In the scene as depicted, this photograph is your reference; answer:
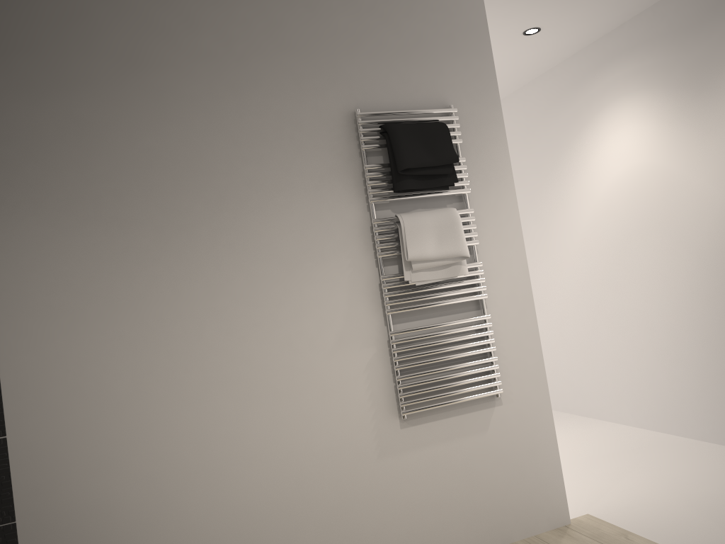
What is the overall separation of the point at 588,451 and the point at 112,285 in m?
2.93

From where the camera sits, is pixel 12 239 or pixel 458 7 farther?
pixel 458 7

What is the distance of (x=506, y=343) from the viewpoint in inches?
109

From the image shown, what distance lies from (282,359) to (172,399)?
0.43m

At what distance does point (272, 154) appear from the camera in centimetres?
250

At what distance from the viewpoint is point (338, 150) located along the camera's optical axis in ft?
8.53

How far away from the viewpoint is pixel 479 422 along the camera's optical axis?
8.78 feet

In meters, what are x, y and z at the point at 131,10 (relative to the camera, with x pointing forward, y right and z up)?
(2.38, -0.88, 0.92)

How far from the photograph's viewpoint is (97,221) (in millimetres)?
2261

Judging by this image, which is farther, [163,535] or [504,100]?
[504,100]

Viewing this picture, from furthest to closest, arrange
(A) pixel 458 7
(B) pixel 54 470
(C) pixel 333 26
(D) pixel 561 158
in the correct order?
(D) pixel 561 158
(A) pixel 458 7
(C) pixel 333 26
(B) pixel 54 470

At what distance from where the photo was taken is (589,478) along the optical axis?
3318mm

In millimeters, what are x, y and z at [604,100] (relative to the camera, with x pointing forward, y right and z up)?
(4061, 1565, 978)

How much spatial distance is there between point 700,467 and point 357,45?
2719mm

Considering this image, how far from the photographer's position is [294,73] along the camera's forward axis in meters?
2.57

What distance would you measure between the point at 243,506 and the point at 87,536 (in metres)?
0.53

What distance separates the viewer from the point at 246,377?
2.37 m

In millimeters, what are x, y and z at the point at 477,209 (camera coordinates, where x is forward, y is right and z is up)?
(2787, 511, 187)

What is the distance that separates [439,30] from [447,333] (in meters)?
1.35

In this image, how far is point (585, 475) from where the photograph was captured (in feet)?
11.1

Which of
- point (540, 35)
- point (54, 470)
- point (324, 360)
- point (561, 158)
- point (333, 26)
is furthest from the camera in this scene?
point (561, 158)

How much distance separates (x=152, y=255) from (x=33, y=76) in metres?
0.76

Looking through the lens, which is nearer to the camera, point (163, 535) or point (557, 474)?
point (163, 535)
